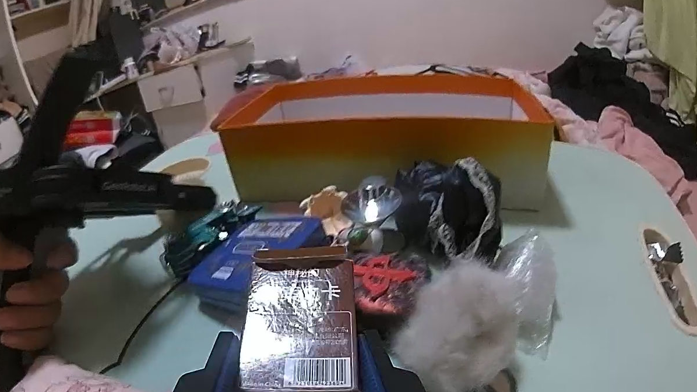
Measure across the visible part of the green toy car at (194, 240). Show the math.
Physical span ≈ 6.6 cm
Edge pixels: (163, 267), (240, 202)
Span in the image = sqrt((240 - 163)^2 + (267 - 202)^2) = 101 px
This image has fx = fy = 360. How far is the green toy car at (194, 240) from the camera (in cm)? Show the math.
Depth = focal length * physical span / span in the image = 360 * 6.6 / 101 = 23.5 cm
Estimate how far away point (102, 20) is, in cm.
159.2
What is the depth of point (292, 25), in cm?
140.2
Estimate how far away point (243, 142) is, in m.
0.259
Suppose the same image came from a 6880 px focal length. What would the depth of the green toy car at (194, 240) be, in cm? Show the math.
Depth = focal length * physical span / span in the image = 6880 * 6.6 / 101 = 449.6 cm
